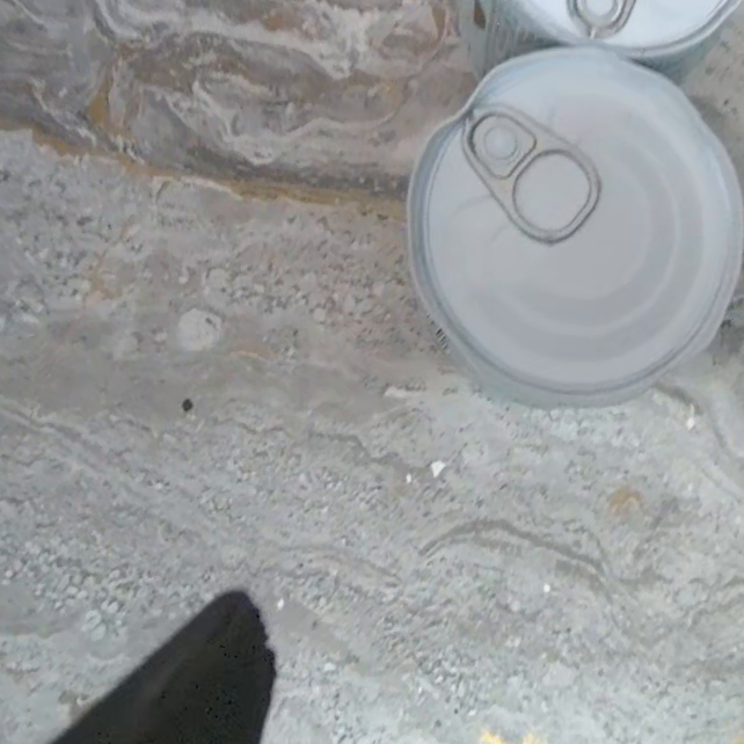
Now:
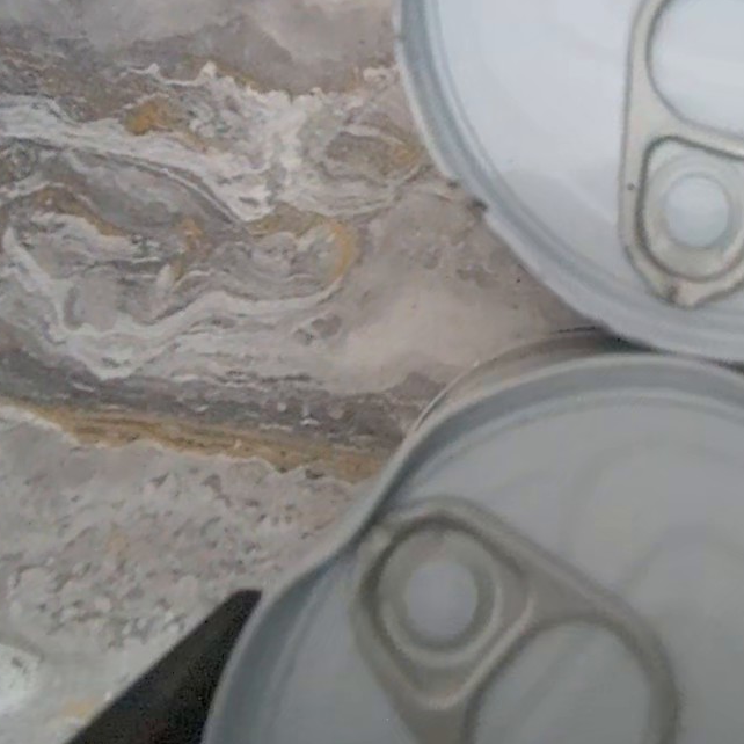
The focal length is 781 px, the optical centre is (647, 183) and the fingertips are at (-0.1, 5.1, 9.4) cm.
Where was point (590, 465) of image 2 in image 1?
[559, 92]
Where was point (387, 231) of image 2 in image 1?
[420, 86]
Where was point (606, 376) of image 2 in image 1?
[563, 57]
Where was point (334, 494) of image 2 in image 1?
[395, 228]
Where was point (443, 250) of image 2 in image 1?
[453, 96]
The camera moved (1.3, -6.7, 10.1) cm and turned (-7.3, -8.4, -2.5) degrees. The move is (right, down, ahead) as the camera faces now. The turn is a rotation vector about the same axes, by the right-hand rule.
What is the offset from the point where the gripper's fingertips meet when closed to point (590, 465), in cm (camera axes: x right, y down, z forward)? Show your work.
Match in image 1: (559, 92)
Lens distortion: small
With the camera's turn undone = (559, 92) rotated by (7.3, 8.4, 2.5) degrees = (680, -12)
Shift in y = -12 - 465 = -477 px
Pixels from centre = -12 - 183 = -195 px
Depth = (focal length * move down - pixels from centre * move ahead) / shift = (781 * (-6.7) - (-195) * 10.1) / (-477) = (-5232.7 - (-1969.5)) / (-477) = -3263.2 / (-477) = 6.8 cm
Right of the camera ~ -0.5 cm
Down from the camera ~ 2.3 cm
Offset = (right, down, depth) - fingertips = (-0.5, 2.3, 6.8) - (-0.1, 5.1, 9.4) = (-0.4, -2.8, -2.6) cm
Is that point where the fingertips would close? no
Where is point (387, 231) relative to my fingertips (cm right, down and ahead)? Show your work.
Match in image 1: (420, 86)
Lens distortion: small
With the camera's turn undone = (420, 86) rotated by (7.3, 8.4, 2.5) degrees = (543, -20)
Shift in y = -20 - 231 = -251 px
Pixels from centre = -20 - 183 = -203 px
Depth = (focal length * move down - pixels from centre * move ahead) / shift = (781 * (-6.7) - (-203) * 10.1) / (-251) = (-5232.7 - (-2050.3)) / (-251) = -3182.4 / (-251) = 12.7 cm
Right of the camera = (x - centre x) * depth / focal length = (387 - 647) * 12.7 / 781 = -4.2 cm
Down from the camera = (y - centre y) * depth / focal length = (231 - 183) * 12.7 / 781 = 0.8 cm
Offset = (right, down, depth) - fingertips = (-4.2, 0.8, 12.7) - (-0.1, 5.1, 9.4) = (-4.1, -4.3, 3.3) cm
Is that point where the fingertips would close? no
